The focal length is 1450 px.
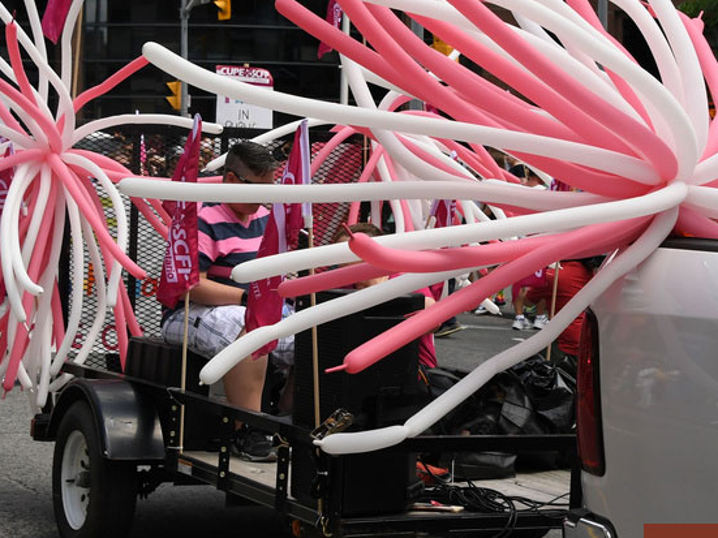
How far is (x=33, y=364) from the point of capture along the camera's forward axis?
6.47 meters

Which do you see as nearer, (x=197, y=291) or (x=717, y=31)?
(x=197, y=291)

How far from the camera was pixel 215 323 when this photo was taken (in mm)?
6020

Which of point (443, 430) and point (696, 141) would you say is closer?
point (696, 141)

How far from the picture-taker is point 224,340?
5909mm

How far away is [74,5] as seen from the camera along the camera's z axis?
627 cm

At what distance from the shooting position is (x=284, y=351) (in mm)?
6061

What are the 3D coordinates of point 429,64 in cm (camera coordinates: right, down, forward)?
(16, -46, 322)

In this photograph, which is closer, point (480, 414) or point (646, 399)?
point (646, 399)

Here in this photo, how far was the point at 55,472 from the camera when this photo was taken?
6.50 meters

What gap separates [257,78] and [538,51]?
2332 cm

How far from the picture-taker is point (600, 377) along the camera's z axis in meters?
3.31

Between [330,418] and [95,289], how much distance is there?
1942 mm

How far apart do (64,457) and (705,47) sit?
3.80m

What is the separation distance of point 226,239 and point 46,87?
1.02 metres

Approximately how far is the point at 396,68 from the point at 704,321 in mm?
830

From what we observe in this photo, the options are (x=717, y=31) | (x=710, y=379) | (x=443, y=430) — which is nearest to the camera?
(x=710, y=379)

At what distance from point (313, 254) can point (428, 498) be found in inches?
94.6

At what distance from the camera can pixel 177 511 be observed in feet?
23.8

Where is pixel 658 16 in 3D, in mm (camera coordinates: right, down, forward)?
(704, -593, 3347)

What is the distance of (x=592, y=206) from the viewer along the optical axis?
307cm

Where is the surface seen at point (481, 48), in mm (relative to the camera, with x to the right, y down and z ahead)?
(265, -477, 3103)

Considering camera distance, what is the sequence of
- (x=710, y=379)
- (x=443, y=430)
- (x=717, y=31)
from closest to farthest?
1. (x=710, y=379)
2. (x=443, y=430)
3. (x=717, y=31)
